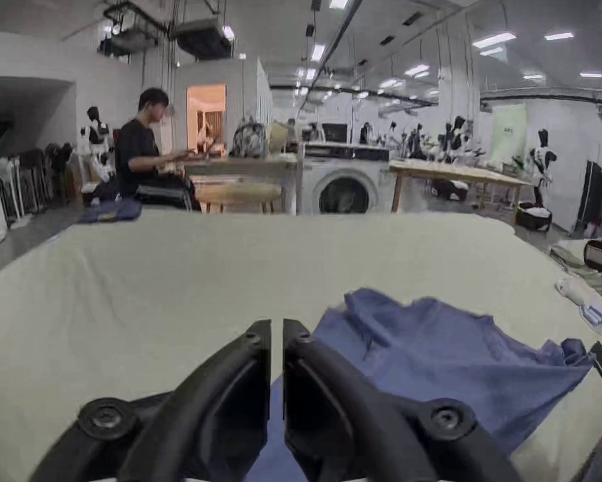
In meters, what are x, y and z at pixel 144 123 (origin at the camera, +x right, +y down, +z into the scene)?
(-1.108, -0.827, 1.289)

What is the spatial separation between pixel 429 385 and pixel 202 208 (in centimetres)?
173.5

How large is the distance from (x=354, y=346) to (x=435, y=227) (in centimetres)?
76.4

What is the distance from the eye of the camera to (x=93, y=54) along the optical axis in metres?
2.446

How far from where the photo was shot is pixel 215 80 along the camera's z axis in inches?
196.33

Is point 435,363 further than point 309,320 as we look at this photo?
No

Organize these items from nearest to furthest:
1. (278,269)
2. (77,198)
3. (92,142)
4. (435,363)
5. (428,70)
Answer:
(435,363) → (278,269) → (92,142) → (77,198) → (428,70)

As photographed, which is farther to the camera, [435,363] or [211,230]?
[211,230]

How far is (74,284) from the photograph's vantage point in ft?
1.275

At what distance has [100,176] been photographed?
2612mm

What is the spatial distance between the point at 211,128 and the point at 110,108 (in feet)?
9.262

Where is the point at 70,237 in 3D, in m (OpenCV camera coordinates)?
(-0.825, 0.013, 0.577)

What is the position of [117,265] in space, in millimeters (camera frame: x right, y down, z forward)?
(-487, 79, 503)

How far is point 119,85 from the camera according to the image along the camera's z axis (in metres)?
3.530

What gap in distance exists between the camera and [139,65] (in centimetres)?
385.4

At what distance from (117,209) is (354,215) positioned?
105.1 centimetres

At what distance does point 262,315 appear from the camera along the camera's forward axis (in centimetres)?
44.1

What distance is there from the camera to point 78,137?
2.762 m

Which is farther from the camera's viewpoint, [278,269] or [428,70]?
[428,70]

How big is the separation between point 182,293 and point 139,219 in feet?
1.857

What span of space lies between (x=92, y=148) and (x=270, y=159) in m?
3.070

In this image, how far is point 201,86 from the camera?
5.050 meters

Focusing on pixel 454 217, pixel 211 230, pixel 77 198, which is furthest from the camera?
pixel 77 198
